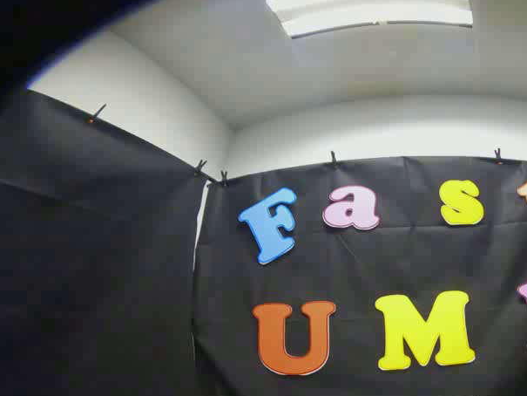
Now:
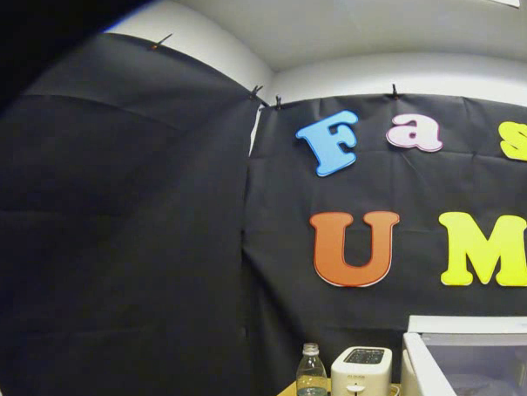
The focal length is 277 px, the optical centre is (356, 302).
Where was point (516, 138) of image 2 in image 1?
[459, 199]
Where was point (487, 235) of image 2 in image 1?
[425, 315]
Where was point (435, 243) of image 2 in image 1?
[372, 329]
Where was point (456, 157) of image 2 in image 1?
[394, 232]
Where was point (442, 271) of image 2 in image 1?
[380, 357]
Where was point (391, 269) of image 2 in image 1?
[329, 358]
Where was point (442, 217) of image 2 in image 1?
[378, 302]
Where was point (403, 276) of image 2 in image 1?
[342, 362]
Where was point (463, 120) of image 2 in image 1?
[403, 186]
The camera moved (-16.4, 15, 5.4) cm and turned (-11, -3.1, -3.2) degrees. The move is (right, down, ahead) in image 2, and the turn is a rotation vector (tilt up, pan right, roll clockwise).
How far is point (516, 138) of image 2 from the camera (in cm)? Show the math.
In image 1: (459, 199)
Lens distortion: too large to triangulate
Depth ~ 81.4 cm
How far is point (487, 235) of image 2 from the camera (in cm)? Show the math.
In image 1: (425, 315)
Lens distortion: too large to triangulate
Depth ~ 87.0 cm
